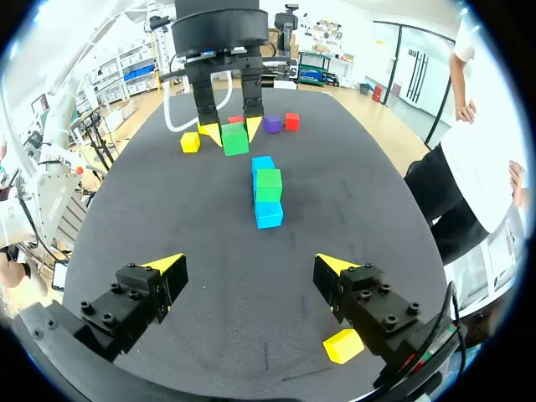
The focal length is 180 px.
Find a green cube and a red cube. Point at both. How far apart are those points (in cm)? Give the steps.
Green cube: pixel (235, 141), depth ≈ 20.9 cm
Red cube: pixel (293, 119), depth ≈ 37.4 cm
Gap across the image ≈ 15.5 cm
Depth gap = 37.4 - 20.9 = 16.5 cm
Distance = √(gap across the image² + depth gap²) = √(15.5² + 16.5²) = 22.6 cm
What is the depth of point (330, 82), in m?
3.186
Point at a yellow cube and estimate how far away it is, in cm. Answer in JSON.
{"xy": [190, 142], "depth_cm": 31.8}
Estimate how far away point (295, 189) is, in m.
0.275
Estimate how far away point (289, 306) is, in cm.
16.6
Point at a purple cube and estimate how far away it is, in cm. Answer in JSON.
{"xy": [272, 123], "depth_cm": 36.2}
